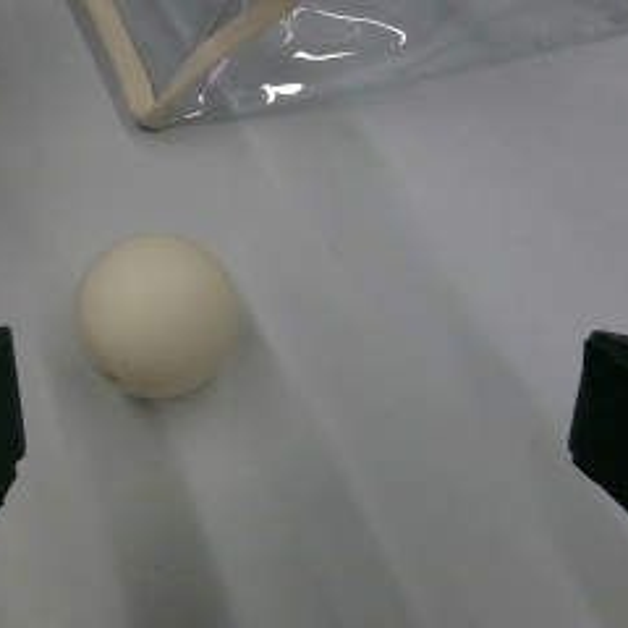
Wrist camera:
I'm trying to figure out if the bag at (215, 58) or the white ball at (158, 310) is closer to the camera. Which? the white ball
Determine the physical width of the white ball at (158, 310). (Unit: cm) 3.7 cm
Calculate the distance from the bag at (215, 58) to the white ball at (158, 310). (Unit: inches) 3.9 in
